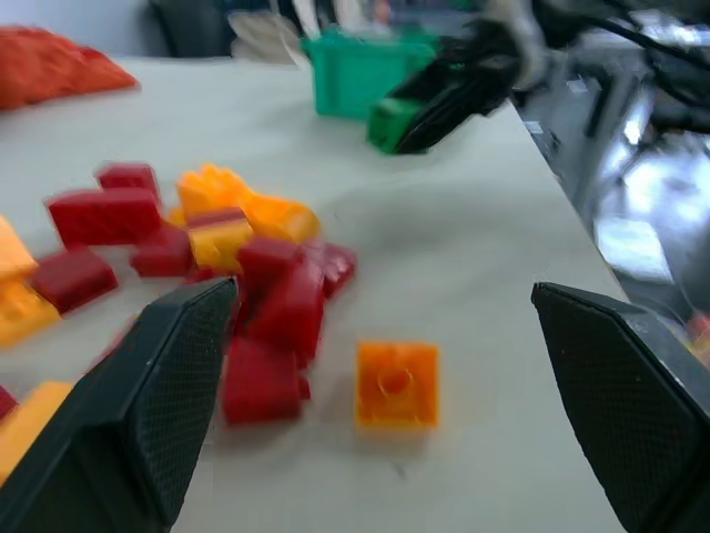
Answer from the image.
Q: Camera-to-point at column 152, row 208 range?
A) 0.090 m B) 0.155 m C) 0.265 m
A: C
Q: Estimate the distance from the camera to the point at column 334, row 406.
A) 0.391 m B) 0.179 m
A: B
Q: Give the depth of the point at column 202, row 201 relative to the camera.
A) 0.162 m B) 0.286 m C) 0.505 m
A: B
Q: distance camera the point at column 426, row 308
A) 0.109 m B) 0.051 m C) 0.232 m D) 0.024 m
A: C
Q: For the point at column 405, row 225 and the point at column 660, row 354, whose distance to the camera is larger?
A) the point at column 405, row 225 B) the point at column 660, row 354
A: A
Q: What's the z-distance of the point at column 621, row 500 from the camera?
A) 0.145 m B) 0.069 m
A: B
